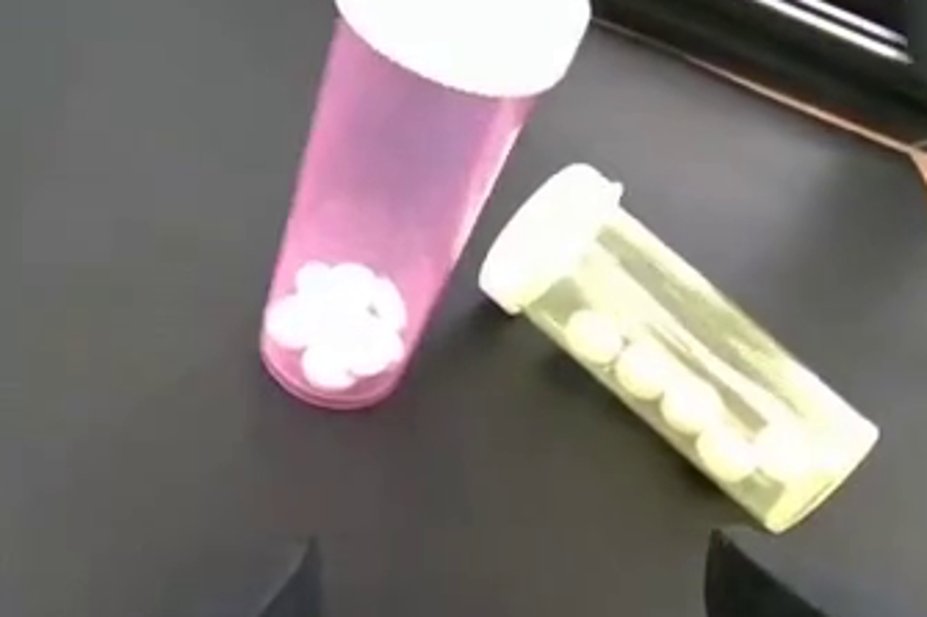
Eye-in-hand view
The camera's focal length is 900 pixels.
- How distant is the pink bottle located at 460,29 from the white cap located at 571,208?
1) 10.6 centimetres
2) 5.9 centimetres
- 2) 5.9 centimetres
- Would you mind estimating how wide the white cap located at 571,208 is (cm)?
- 1.2 centimetres
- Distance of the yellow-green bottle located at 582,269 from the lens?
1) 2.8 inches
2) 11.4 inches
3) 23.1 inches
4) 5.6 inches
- 4) 5.6 inches
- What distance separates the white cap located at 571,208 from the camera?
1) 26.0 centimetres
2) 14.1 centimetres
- 2) 14.1 centimetres
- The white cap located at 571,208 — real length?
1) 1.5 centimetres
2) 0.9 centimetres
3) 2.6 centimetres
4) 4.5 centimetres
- 3) 2.6 centimetres
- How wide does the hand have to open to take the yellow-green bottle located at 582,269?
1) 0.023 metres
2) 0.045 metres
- 1) 0.023 metres
